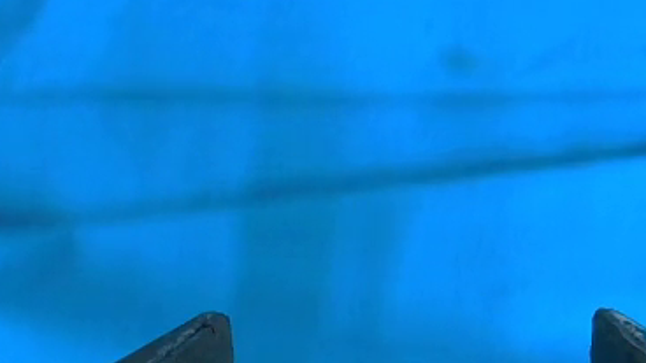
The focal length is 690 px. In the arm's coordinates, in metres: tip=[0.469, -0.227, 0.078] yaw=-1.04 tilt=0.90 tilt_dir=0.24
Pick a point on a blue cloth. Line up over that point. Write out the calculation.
Blue cloth: at (401, 95)
Spot straight below the gripper: (351, 305)
Error right in the picture: about 0.014 m
Error up in the picture: about 0.060 m
Picture right, in the arm's axes = (cos(yaw), sin(yaw)) = (cos(-1.04), sin(-1.04)) = (0.506, -0.862)
Picture up, in the arm's axes = (-sin(yaw), cos(yaw)) = (0.862, 0.506)
Move = error right * picture right + error up * picture up = 0.014 * (0.506, -0.862) + 0.060 * (0.862, 0.506) = (0.059, 0.018) m
New position = tip + move = (0.469, -0.227) + (0.059, 0.018) = (0.528, -0.209) m
Length of the move = sqrt(0.059^2 + 0.018^2) = 0.062 m
Already lined up (within 0.02 m)? 0.062 >= 0.02, so no
